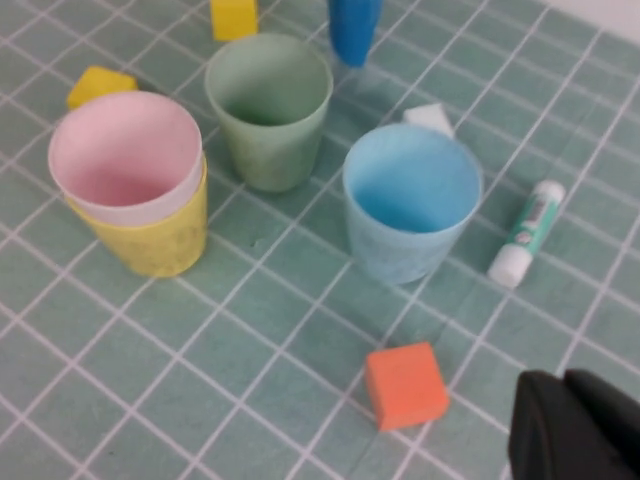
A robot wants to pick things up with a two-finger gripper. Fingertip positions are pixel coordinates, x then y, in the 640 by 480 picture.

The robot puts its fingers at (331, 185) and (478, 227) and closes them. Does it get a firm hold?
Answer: Yes

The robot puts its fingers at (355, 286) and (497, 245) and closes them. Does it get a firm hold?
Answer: No

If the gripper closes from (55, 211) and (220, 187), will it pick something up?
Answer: Yes

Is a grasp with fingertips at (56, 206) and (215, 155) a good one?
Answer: Yes

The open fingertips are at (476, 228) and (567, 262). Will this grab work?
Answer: No

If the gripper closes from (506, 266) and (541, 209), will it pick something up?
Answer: No

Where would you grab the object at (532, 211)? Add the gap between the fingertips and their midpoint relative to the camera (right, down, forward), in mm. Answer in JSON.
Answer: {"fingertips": [[495, 207], [556, 267]], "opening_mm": 57, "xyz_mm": [144, -8, 413]}

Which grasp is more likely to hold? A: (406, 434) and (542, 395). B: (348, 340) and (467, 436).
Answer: B

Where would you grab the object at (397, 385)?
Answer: [[350, 405], [446, 382]]

